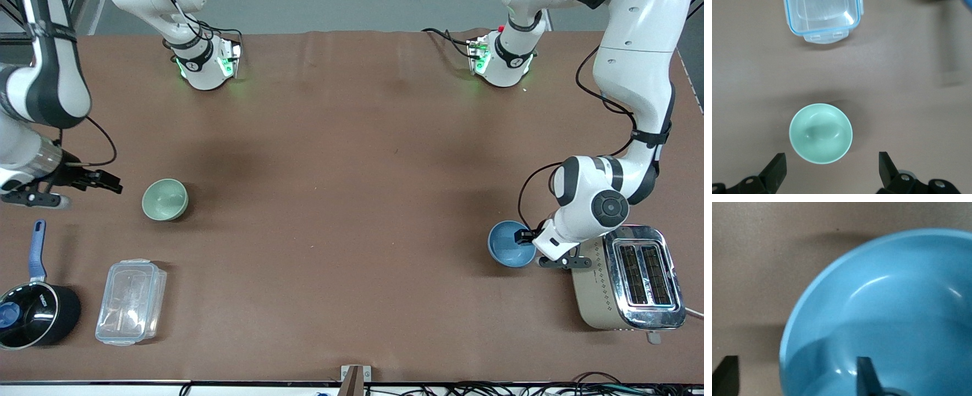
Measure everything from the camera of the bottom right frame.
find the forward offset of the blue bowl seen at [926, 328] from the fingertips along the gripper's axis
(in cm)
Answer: 2.1 cm
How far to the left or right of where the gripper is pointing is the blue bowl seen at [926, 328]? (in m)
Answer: 0.080 m right
